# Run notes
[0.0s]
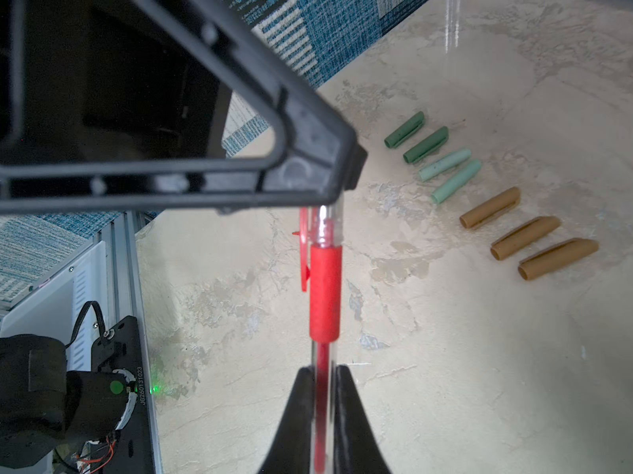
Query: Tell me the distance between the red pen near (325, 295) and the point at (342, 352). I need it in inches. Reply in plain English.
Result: A straight line from the red pen near (325, 295) to the point at (342, 352) would be 7.9 inches long.
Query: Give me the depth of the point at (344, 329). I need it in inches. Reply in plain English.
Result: Looking through the camera, the point at (344, 329) is about 10.6 inches away.
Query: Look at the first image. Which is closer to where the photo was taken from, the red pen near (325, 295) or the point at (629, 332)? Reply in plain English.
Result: Between the red pen near (325, 295) and the point at (629, 332), the one closer to the camera is the red pen near (325, 295).
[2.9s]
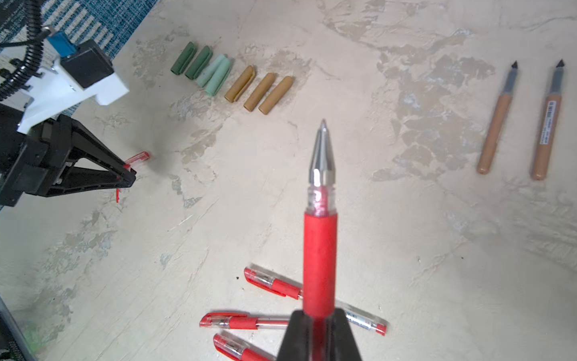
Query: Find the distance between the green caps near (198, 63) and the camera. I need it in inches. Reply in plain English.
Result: Seen from the camera, the green caps near (198, 63) lie at a depth of 17.6 inches.
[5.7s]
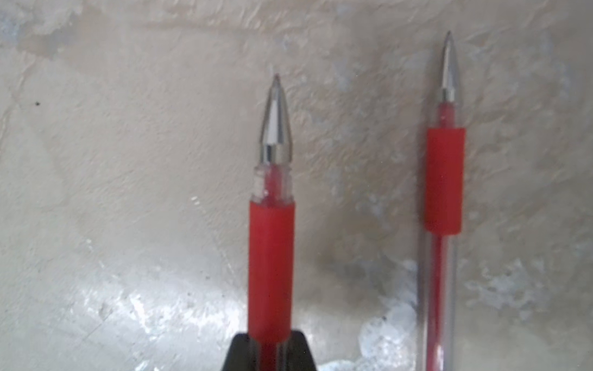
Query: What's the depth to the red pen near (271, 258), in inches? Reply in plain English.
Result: The picture puts the red pen near (271, 258) at a depth of 3.3 inches.
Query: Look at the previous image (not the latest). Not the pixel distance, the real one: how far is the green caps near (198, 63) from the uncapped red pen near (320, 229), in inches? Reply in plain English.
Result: Straight-line distance, the green caps near (198, 63) to the uncapped red pen near (320, 229): 17.2 inches.
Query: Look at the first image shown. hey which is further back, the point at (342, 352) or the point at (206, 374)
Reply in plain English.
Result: As for the point at (342, 352) and the point at (206, 374), the farther away is the point at (206, 374).
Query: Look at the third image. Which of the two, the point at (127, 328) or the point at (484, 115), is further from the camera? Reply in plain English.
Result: Between the point at (484, 115) and the point at (127, 328), the one that lies farther from the camera is the point at (127, 328).
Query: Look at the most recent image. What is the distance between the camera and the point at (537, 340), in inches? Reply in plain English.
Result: The camera sees the point at (537, 340) at a depth of 5.0 inches.
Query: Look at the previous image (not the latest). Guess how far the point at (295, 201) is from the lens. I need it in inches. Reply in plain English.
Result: Seen from the camera, the point at (295, 201) lies at a depth of 12.1 inches.
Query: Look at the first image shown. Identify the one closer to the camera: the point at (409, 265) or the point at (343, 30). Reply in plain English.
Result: Of the point at (409, 265) and the point at (343, 30), the shallower in depth is the point at (409, 265).
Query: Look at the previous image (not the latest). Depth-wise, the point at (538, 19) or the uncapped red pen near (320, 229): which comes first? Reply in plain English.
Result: Of the two, the point at (538, 19) and the uncapped red pen near (320, 229), the one nearest the camera is the uncapped red pen near (320, 229).
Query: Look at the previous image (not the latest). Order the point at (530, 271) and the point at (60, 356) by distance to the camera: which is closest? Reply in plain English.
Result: Looking at the point at (530, 271) and the point at (60, 356), what sits nearer the lens is the point at (530, 271).
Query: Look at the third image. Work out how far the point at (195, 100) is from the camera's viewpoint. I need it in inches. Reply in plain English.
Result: The distance from the camera to the point at (195, 100) comes out to 4.7 inches.
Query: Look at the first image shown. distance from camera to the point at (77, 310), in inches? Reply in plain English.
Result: The camera is separated from the point at (77, 310) by 17.3 inches.
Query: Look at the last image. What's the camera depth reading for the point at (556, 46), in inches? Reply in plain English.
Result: Seen from the camera, the point at (556, 46) lies at a depth of 4.4 inches.
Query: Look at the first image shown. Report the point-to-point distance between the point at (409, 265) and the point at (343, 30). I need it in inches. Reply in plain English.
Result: The 3D distance between the point at (409, 265) and the point at (343, 30) comes to 17.1 inches.
